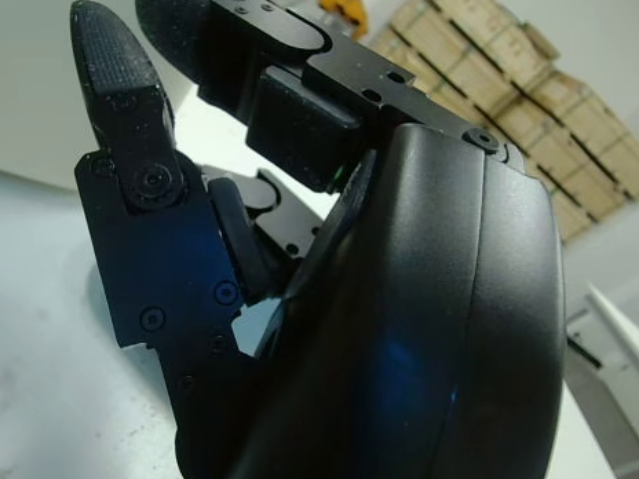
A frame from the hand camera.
> Which is nearer in depth, pixel (302, 36) or pixel (210, 324)? Tell me briefly.
Pixel (210, 324), it seems.
> Which is nearer in depth, pixel (294, 103) or pixel (463, 465)? Tell me briefly.
Pixel (463, 465), it seems.
> Which is nearer in depth, pixel (164, 203) or pixel (21, 165)? Tell me briefly.
Pixel (164, 203), it seems.
> what depth is pixel (265, 289) at
Report lengths in inches. Tell me briefly.
Somewhere near 3.2 inches.
> Could you work out the distance between pixel (164, 203) and pixel (463, 465)? Report lengths in inches. Tell me briefly.
My estimate is 2.4 inches.
